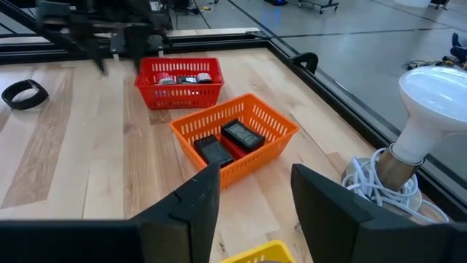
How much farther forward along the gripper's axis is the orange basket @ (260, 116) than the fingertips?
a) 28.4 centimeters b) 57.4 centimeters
a)
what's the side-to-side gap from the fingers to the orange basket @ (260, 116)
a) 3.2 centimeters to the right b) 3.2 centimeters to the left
a)
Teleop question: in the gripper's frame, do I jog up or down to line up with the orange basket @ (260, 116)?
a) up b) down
b)
